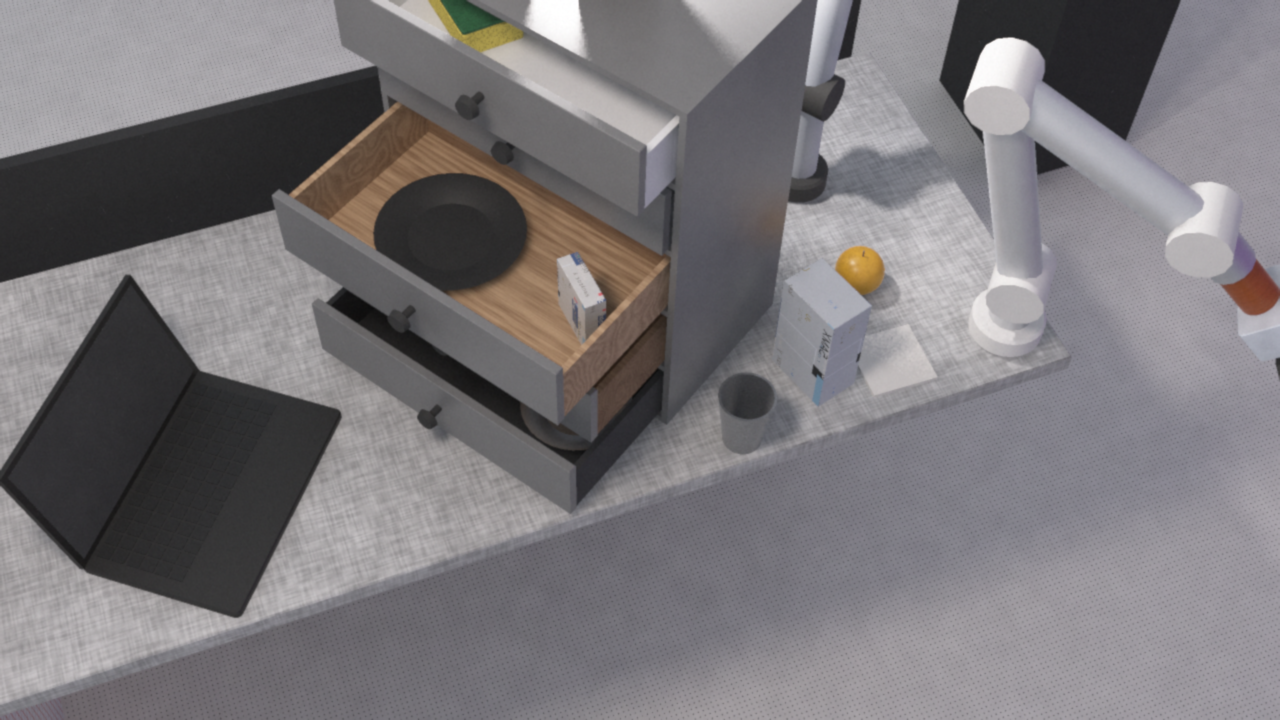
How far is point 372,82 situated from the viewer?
7.189ft

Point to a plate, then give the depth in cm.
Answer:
(452, 230), 189.7 cm

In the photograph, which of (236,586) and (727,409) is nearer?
(236,586)

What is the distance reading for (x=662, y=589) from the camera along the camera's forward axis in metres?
2.900

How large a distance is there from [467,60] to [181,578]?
71.3cm

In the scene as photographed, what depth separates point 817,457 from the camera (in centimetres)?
307.2

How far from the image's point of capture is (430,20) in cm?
179.2

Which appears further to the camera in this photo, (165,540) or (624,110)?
(165,540)

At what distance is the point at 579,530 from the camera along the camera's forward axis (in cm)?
296.7

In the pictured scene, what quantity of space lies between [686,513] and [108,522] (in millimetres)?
1308

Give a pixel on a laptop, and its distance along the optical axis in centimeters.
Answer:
(164,463), 196.3 centimeters

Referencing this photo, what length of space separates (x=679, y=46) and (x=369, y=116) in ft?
2.452

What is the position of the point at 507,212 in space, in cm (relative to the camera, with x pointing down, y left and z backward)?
(-17.7, 15.9, -190.5)

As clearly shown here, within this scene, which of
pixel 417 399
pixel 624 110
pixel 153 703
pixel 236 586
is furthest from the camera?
pixel 153 703

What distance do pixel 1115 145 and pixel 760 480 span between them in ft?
4.507

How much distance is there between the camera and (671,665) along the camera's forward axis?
110.78 inches

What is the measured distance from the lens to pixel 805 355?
6.575ft

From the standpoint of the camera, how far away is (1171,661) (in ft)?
9.316

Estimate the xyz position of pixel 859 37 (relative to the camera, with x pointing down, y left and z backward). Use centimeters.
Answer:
(-76.2, -51.8, -375.0)
